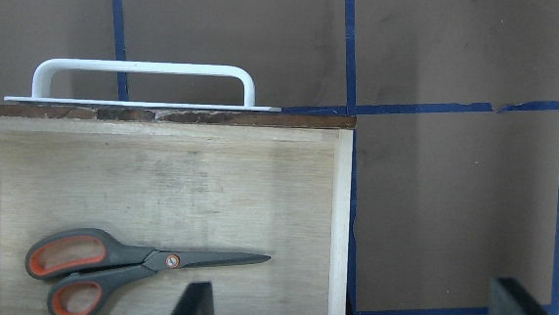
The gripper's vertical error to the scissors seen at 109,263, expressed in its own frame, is 7.7 centimeters down.
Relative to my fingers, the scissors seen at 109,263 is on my left.
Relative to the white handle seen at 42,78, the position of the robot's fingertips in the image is lower.
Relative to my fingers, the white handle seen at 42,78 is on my left.
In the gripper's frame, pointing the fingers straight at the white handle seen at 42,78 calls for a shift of 21.6 centimeters left and 7.4 centimeters up.
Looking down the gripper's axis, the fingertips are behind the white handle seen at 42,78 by 18.6 centimeters.
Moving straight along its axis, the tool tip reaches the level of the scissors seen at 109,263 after 20.7 centimeters.
